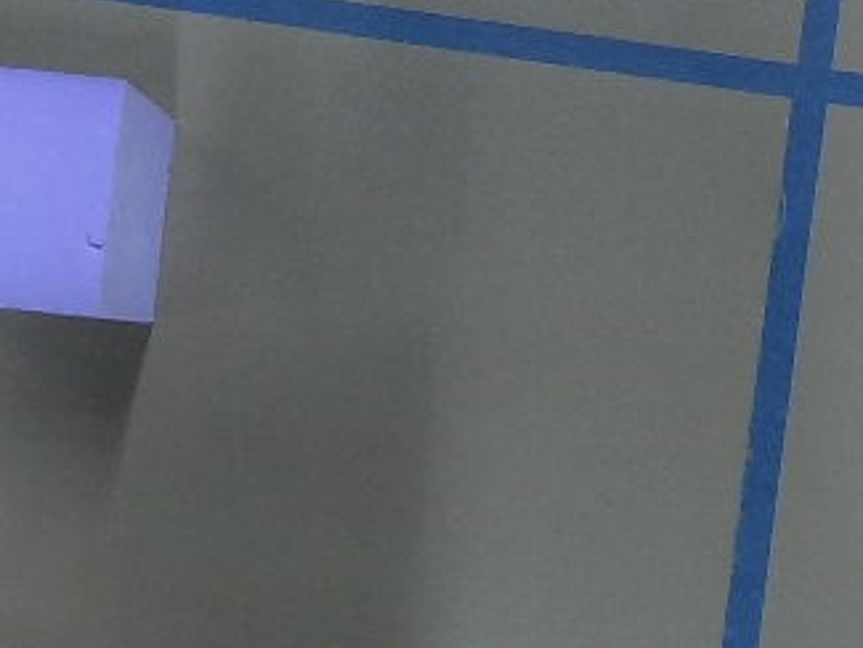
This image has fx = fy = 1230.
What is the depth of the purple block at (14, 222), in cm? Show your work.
True size: about 5.9 cm
Endpoints: (6, 306), (30, 73)
Apparent size = sqrt((30 - 6)^2 + (306 - 73)^2) = 234 px
Distance from the camera = focal length * true size / apparent size = 1230 * 5.9 / 234 = 31.0 cm
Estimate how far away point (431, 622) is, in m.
0.348
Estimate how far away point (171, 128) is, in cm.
36.2
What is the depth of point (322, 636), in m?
0.349
